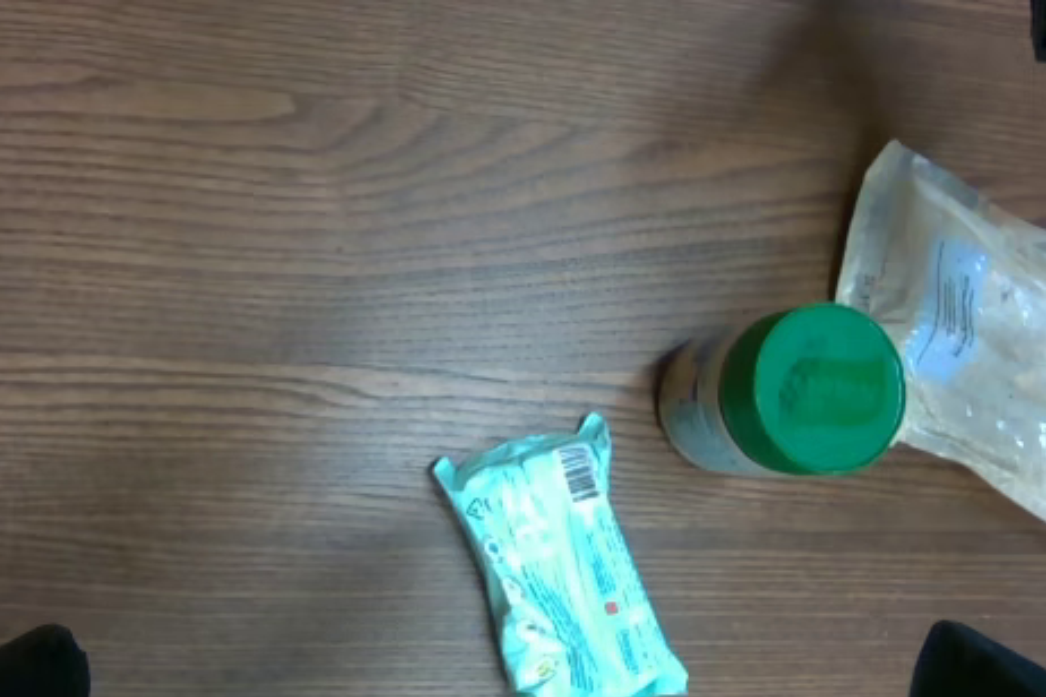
> Which side edge of the image does the green-lidded jar manage to be nearer to than the teal packet seen at 589,657, right or left?
right
> Scanning upward from the bottom edge of the image, which of the green-lidded jar or the teal packet seen at 589,657 do you hit last?
the green-lidded jar
> If you stood beside the camera facing the same way as the lens, which side is the green-lidded jar on, left or right?
right
